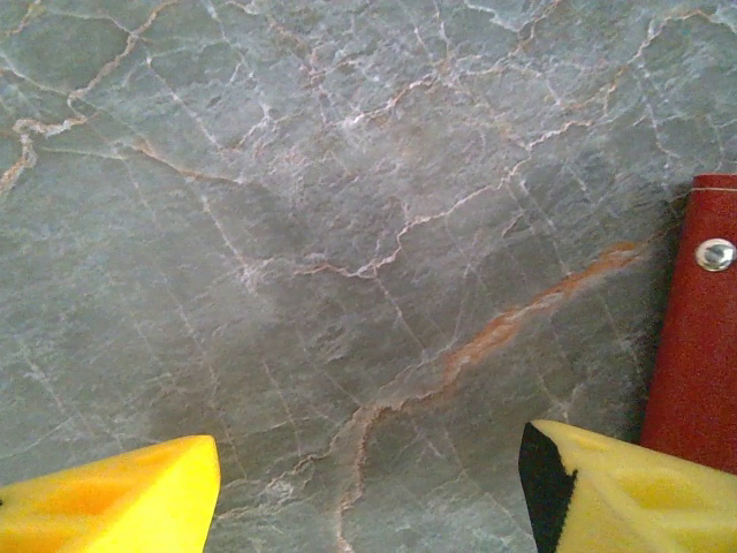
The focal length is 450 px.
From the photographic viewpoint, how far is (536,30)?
98 mm

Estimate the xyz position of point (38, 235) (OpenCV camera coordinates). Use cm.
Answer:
(-6.9, -0.9, 9.5)

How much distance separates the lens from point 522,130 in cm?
10.0

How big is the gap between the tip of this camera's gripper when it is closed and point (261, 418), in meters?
0.026

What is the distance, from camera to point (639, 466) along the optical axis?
0.230 feet

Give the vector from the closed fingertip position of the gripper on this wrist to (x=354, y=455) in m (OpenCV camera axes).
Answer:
(-0.003, 0.007, 0.011)

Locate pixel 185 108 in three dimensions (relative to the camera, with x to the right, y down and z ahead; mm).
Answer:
(-37, -35, 95)

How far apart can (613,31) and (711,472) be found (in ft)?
0.294

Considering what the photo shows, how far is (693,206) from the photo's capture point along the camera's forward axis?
95 millimetres

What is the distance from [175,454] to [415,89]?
86 mm

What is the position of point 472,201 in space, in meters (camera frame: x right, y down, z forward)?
(0.024, -0.017, 0.101)

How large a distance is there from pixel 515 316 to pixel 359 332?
36 mm

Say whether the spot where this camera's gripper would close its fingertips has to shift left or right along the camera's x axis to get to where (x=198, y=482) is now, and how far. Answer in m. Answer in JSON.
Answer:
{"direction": "left", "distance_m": 0.032}

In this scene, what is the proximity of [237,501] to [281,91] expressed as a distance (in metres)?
0.092

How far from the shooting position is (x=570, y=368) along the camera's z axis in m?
0.107

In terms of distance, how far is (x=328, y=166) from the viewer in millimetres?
98

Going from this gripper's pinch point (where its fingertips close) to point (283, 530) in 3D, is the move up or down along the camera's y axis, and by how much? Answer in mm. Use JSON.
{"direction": "down", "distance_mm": 25}

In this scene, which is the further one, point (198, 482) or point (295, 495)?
point (295, 495)

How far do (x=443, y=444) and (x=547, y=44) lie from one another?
93mm

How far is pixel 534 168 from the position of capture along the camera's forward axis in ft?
0.332

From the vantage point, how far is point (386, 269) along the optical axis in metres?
0.101

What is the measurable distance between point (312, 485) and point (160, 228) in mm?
67

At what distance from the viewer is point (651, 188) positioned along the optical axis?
10.3cm
